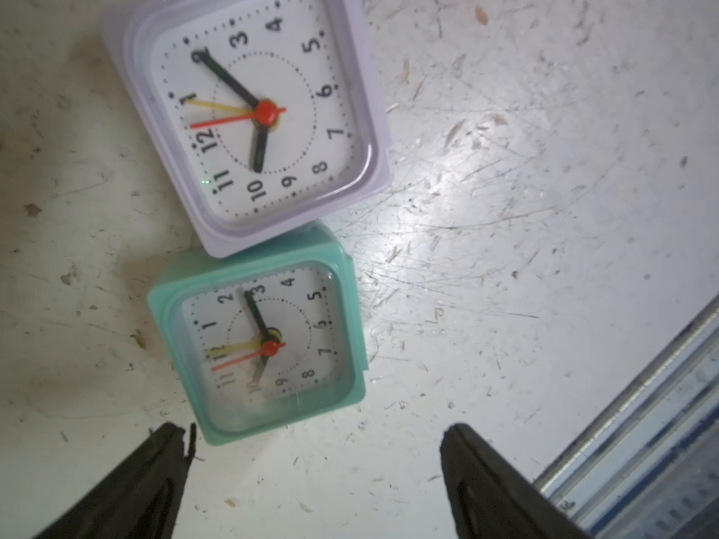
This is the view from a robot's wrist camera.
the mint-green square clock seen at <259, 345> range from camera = 9.9 cm
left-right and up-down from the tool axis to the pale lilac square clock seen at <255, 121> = Left 1.6 cm and up 8.5 cm
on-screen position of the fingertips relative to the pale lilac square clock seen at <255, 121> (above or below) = Below
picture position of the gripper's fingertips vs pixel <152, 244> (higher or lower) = Lower
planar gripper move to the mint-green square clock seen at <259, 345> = Left 1.9 cm and up 2.2 cm
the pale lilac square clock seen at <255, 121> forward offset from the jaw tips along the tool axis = 2.7 cm
